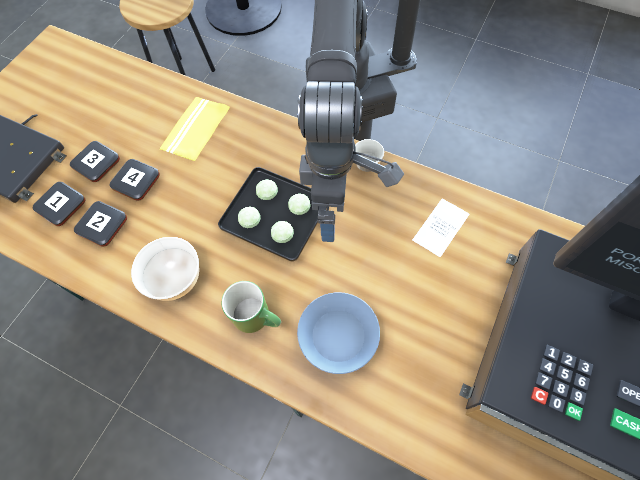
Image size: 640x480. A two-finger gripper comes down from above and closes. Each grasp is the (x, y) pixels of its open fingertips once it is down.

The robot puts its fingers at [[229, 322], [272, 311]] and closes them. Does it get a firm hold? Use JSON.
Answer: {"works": true}

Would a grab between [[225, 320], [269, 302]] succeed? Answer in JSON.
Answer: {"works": true}

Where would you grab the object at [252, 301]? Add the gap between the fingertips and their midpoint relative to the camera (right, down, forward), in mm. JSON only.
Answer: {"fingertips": [[233, 330], [270, 305]], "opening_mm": 90, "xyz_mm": [-139, 159, 943]}

